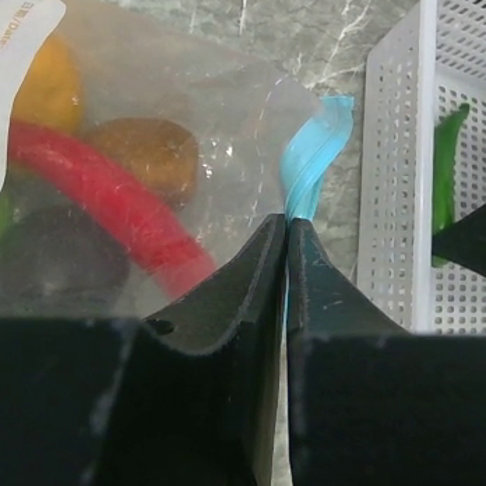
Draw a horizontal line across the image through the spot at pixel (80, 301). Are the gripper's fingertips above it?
Yes

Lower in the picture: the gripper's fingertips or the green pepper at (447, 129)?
The gripper's fingertips

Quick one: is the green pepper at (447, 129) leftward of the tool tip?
No

